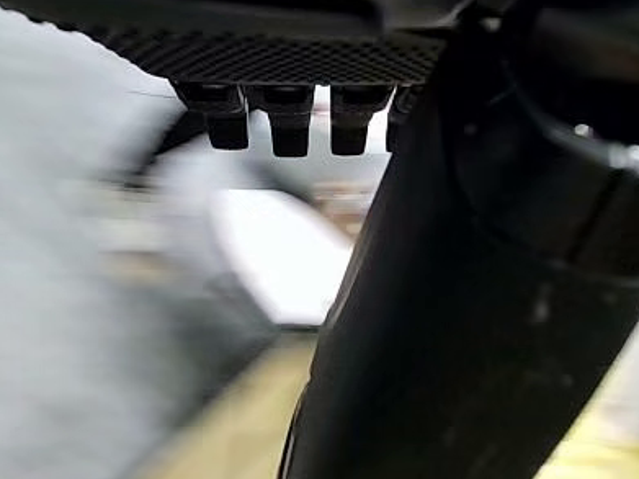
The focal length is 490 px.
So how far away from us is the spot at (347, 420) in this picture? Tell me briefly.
The depth is 3 inches.

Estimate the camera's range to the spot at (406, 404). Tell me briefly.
The depth is 3 inches.

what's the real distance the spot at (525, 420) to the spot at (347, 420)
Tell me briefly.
The distance is about 1 inch.

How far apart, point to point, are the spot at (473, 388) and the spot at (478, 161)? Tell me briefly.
Approximately 1 inch.

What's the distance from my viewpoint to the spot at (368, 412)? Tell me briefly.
It's 3 inches away.

